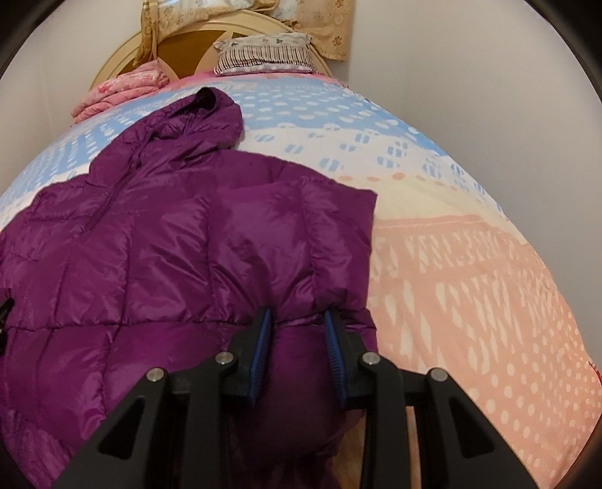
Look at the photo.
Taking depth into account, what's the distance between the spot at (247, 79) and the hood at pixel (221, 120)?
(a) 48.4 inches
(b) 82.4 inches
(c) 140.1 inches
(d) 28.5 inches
(d)
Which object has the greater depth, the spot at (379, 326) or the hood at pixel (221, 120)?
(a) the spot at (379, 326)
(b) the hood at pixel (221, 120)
(b)
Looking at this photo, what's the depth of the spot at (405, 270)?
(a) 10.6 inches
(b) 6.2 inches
(b)
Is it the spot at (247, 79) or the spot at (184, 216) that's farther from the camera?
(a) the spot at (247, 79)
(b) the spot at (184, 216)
(a)
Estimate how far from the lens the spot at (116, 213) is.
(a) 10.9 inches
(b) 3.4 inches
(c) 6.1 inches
(c)
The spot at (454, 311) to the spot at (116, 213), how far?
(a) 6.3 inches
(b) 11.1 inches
(b)
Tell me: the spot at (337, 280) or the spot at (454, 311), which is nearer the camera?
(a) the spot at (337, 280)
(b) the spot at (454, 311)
(a)
